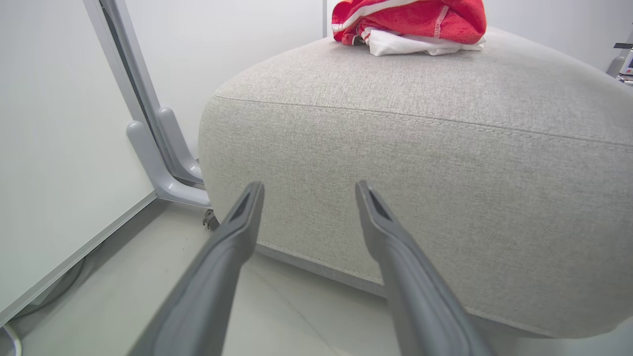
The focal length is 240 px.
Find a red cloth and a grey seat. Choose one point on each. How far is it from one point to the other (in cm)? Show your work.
Red cloth: at (440, 19), depth ≈ 27.6 cm
Grey seat: at (484, 134), depth ≈ 19.9 cm
Gap across the image ≈ 14.7 cm
Depth gap = 27.6 − 19.9 = 7.7 cm
Total distance = √(gap across the image² + depth gap²) = √(14.7² + 7.7²) = 16.6 cm
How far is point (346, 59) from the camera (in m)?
0.305
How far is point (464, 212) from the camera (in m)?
0.215
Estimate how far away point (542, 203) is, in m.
0.188
